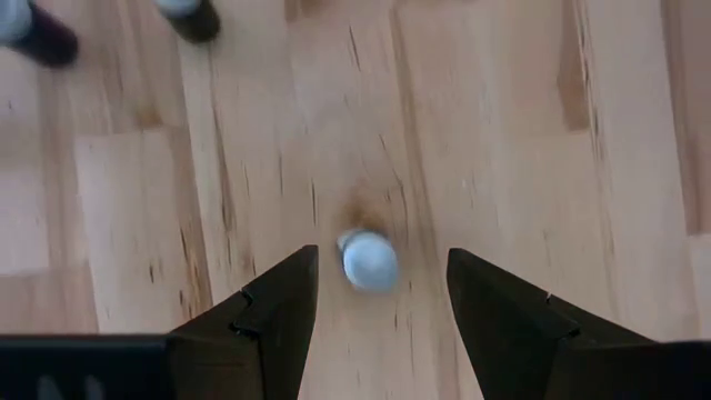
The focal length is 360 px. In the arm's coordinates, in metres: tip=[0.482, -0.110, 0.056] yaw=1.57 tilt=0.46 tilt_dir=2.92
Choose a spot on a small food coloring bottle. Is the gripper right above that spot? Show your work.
Small food coloring bottle: pixel (369, 261)
Going straight down, the gripper lands at: (389, 265)
Gap right in the image ≈ -0.006 m
Gap up in the image ≈ 0.001 m
Image right, in the arm's axes = (cos(yaw), sin(yaw)) = (cos(1.57), sin(1.57)) = (0.001, 1.000)
Image up, in the arm's axes = (-sin(yaw), cos(yaw)) = (-1.000, 0.001)
Move = gap right * image right + gap up * image up = -0.006 * (0.001, 1.000) + 0.001 * (-1.000, 0.001) = (-0.001, -0.006) m
New position = tip + move = (0.482, -0.110) + (-0.001, -0.006) = (0.481, -0.116) m
Length of the move = sqrt((-0.001)^2 + (-0.006)^2) = 0.006 m
Lined up (within 0.02 m)? 0.006 < 0.02, so yes
